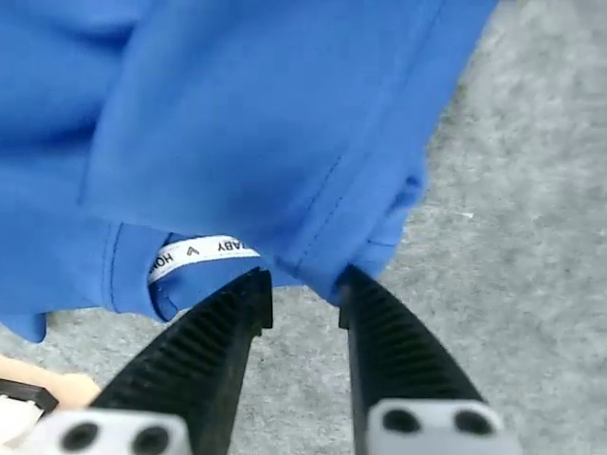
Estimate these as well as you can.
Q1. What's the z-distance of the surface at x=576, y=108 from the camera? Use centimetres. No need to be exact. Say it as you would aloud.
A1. Twelve centimetres

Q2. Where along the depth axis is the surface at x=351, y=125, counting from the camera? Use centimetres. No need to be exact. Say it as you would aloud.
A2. Twelve centimetres

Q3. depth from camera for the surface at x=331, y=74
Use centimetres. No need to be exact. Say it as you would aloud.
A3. Twelve centimetres

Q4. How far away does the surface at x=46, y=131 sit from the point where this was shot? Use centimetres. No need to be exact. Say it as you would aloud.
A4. Thirteen centimetres

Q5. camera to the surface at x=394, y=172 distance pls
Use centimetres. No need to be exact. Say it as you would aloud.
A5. Thirteen centimetres

